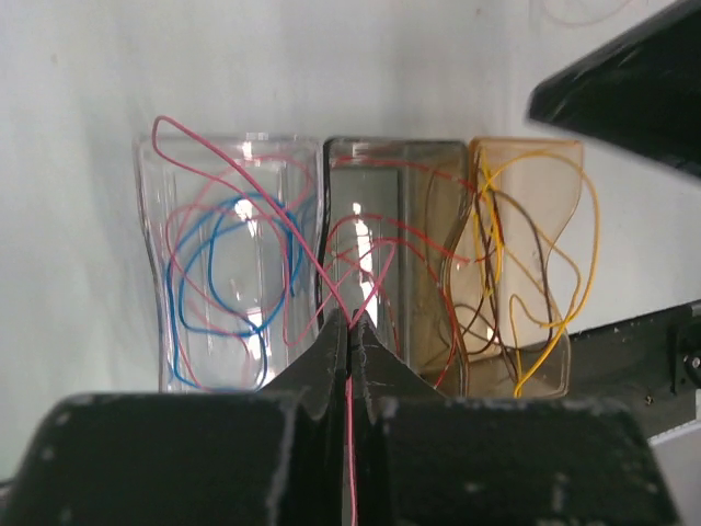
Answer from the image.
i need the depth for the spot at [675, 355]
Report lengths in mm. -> 402 millimetres.
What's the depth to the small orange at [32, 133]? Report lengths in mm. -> Not in the image.
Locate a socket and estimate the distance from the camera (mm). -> Not in frame.
